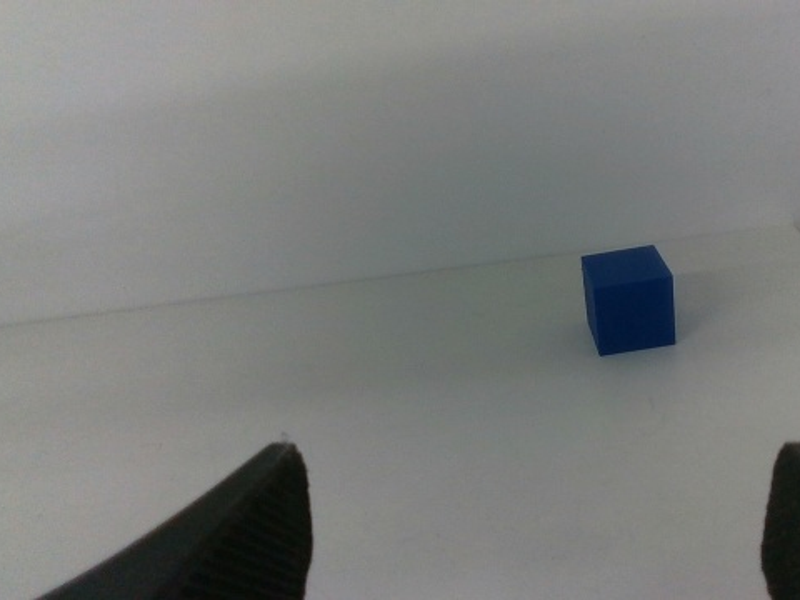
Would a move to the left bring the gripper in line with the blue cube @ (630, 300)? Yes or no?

no

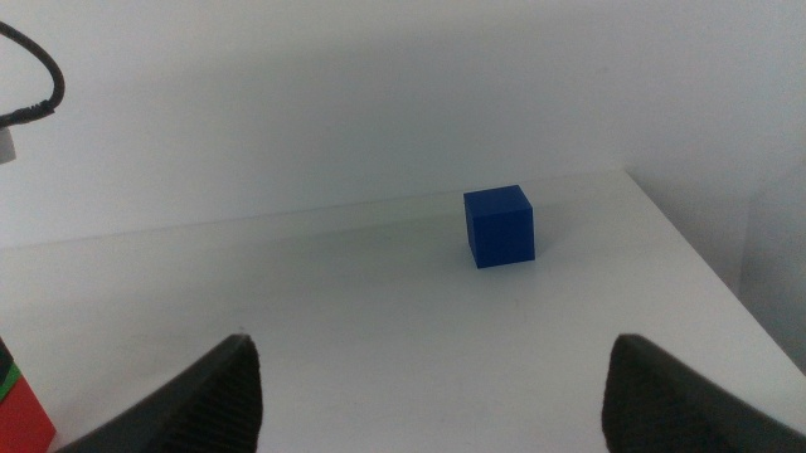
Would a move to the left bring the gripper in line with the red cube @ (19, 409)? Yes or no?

yes

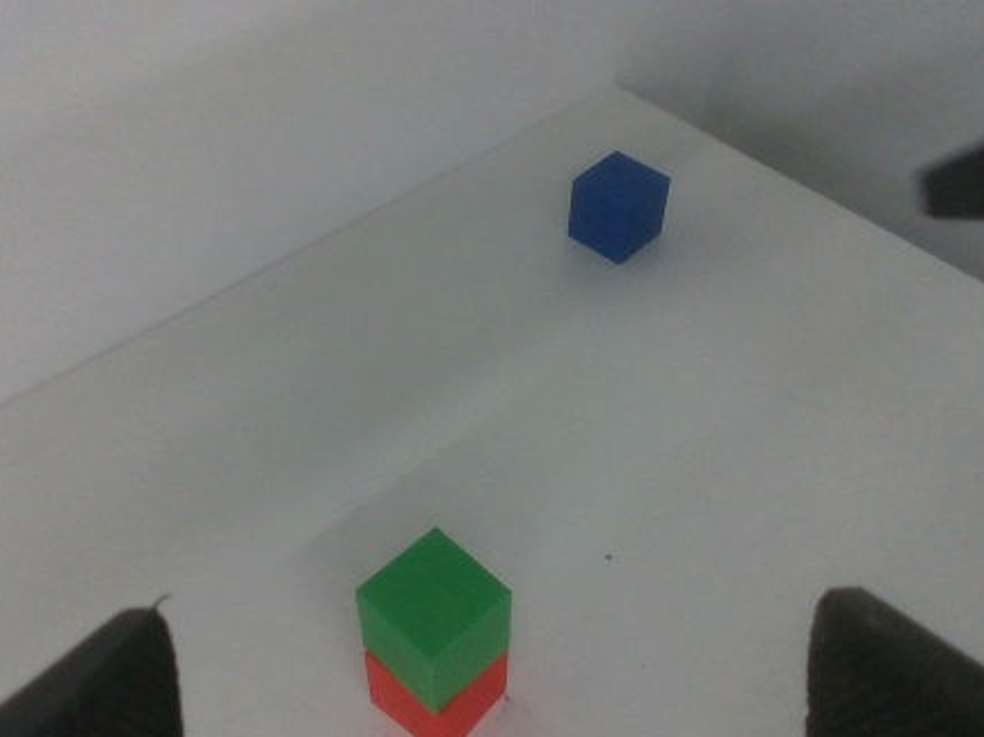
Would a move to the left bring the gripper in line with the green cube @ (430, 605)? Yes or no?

yes

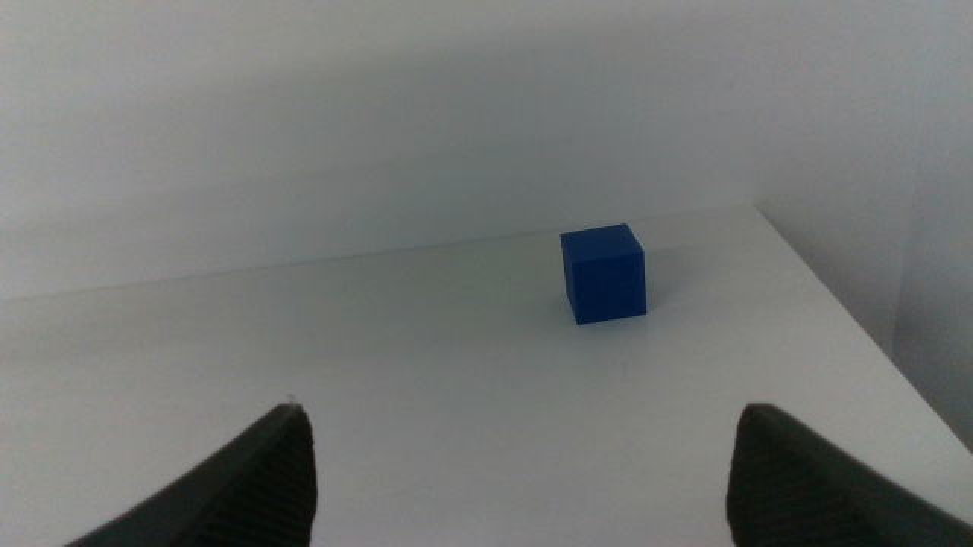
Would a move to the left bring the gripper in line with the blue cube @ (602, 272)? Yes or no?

no

